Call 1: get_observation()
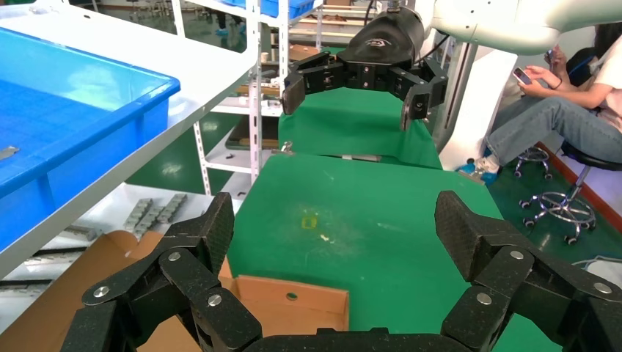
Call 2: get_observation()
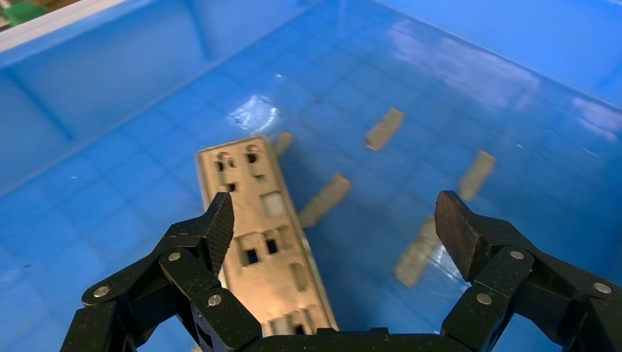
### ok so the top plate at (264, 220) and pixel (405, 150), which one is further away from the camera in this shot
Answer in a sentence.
I think pixel (405, 150).

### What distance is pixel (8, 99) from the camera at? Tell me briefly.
Approximately 0.18 metres.

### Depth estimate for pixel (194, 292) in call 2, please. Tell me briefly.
Looks like 0.09 metres.

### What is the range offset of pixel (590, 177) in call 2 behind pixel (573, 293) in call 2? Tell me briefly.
0.12 metres.

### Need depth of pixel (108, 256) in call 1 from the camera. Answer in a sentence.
It's 0.49 metres away.

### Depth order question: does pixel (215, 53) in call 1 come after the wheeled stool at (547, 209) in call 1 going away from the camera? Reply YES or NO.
NO.

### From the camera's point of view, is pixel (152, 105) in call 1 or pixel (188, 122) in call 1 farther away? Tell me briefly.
Pixel (188, 122) in call 1.

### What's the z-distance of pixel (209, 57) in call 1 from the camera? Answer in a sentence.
I'd say 0.71 metres.

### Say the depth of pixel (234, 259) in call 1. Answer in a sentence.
The depth is 0.60 metres.

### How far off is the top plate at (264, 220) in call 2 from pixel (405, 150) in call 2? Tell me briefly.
0.12 metres

